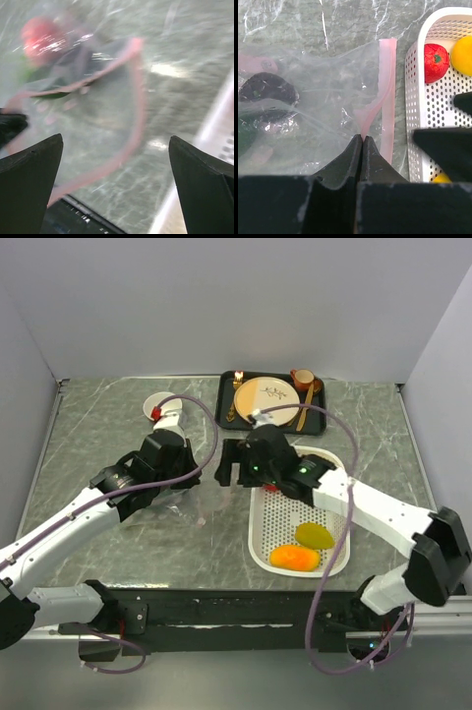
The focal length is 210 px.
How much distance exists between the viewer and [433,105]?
39.6cm

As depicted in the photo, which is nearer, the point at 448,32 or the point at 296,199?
the point at 296,199

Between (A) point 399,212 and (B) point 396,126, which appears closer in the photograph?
(A) point 399,212

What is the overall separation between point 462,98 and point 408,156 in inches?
7.35

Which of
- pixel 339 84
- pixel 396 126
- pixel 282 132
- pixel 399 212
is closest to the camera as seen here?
pixel 399 212

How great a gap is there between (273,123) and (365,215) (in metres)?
0.31

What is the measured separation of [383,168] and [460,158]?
0.07 metres

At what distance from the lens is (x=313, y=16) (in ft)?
1.10

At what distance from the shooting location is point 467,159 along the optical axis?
132 millimetres

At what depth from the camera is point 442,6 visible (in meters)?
0.41

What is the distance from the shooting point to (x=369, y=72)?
0.36 m

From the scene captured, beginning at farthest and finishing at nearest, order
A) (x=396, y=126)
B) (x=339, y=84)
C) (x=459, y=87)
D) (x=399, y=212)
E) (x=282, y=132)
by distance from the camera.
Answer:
(x=459, y=87) → (x=396, y=126) → (x=339, y=84) → (x=282, y=132) → (x=399, y=212)

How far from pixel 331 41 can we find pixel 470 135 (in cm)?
27.8

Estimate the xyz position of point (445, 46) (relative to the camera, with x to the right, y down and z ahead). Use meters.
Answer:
(0.175, -0.137, 0.399)

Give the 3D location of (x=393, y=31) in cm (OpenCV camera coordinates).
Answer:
(7.0, -15.3, 37.5)

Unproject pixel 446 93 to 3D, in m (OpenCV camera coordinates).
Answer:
(0.178, -0.045, 0.401)

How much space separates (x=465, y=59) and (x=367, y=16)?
7.40 inches

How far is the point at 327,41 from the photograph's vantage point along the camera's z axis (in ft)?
1.12

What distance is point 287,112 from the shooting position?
32.4cm

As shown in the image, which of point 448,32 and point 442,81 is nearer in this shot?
point 448,32

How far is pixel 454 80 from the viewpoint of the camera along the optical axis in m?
0.41

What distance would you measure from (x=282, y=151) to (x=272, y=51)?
14.7 cm

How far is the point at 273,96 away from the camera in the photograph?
319 mm
